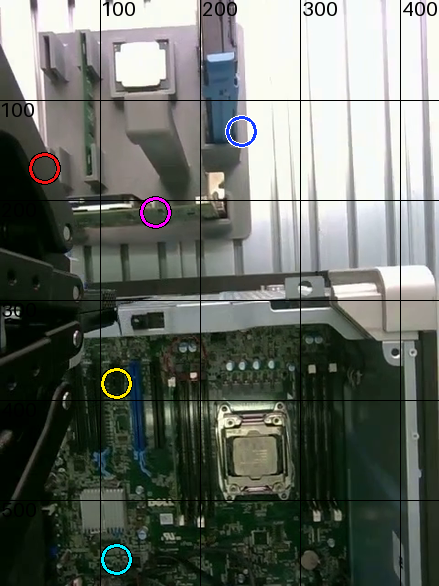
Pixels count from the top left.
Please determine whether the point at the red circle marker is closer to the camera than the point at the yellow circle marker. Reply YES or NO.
YES
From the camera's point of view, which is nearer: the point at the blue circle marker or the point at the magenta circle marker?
point at the magenta circle marker
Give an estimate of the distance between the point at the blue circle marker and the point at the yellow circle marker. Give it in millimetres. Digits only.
288
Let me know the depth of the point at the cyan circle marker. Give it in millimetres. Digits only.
374
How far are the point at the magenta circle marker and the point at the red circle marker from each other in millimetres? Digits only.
222
